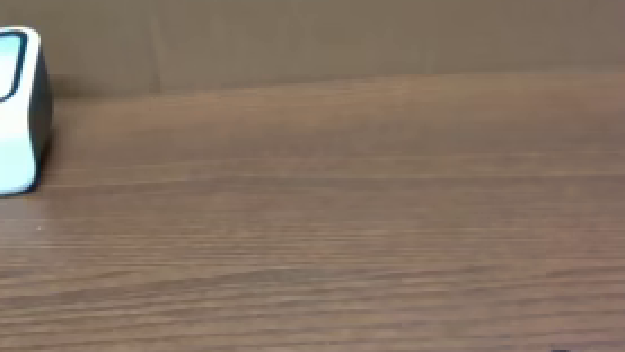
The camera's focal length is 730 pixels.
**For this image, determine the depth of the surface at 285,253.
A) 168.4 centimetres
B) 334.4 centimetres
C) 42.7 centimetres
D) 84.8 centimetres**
C) 42.7 centimetres

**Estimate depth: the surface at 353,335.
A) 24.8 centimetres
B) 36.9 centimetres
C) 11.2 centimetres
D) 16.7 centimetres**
B) 36.9 centimetres

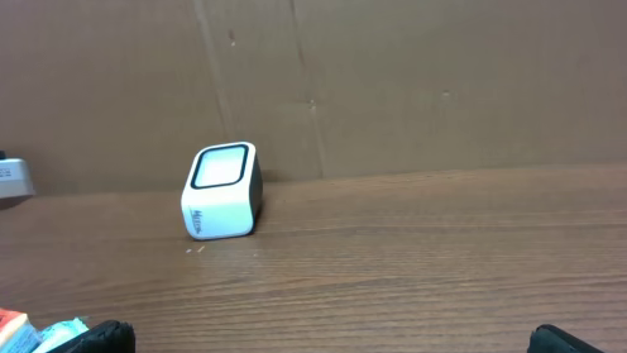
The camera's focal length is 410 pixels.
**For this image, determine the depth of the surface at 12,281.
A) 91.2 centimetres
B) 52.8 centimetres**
B) 52.8 centimetres

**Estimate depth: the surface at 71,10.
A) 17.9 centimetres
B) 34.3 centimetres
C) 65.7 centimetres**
C) 65.7 centimetres

